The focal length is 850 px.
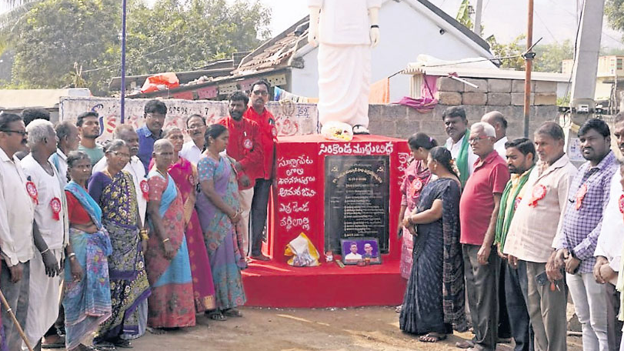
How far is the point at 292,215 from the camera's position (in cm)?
907

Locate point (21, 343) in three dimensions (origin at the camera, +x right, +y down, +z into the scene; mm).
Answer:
(-1990, 1152, 5735)

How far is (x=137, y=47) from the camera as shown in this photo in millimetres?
26349

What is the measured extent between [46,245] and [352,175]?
410 cm

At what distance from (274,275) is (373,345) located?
1.59m

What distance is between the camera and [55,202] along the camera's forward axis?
579cm

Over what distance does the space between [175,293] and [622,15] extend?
3104 centimetres

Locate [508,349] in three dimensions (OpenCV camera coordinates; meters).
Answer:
(1.68, 1.48, 7.40)

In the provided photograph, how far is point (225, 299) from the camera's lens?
7.97 metres

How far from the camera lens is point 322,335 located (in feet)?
24.9

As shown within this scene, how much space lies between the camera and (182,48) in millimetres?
26788

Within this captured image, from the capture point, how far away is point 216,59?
2709 centimetres

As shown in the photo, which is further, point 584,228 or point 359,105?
point 359,105

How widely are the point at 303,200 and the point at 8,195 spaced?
4.16 metres

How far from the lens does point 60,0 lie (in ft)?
85.8

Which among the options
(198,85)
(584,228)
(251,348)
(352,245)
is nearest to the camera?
(584,228)

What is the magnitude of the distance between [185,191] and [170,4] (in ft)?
70.8

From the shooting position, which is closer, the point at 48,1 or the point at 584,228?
the point at 584,228

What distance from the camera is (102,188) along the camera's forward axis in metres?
6.58

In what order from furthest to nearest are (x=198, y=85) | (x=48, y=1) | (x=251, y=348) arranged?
1. (x=48, y=1)
2. (x=198, y=85)
3. (x=251, y=348)

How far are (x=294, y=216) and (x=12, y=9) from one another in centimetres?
2330

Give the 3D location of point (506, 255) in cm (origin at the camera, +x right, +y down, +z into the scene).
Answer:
(146, 60, 651)

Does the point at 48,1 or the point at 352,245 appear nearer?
the point at 352,245
